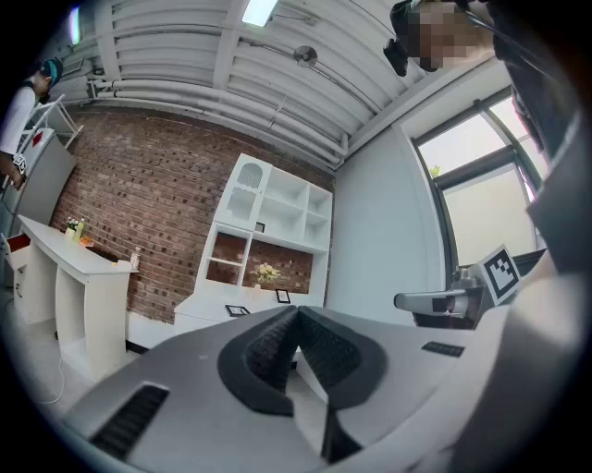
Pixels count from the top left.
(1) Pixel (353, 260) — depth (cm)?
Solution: In camera coordinates, pixel (353, 260) has a depth of 142 centimeters.
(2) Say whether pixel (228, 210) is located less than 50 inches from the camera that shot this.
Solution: Yes
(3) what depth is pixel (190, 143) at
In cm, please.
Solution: The distance from the camera to pixel (190, 143) is 115 centimeters.
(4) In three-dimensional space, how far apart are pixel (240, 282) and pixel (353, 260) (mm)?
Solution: From pixel (240, 282) to pixel (353, 260) it is 1128 millimeters.
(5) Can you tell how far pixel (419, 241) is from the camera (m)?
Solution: The range from the camera to pixel (419, 241) is 0.89 meters.
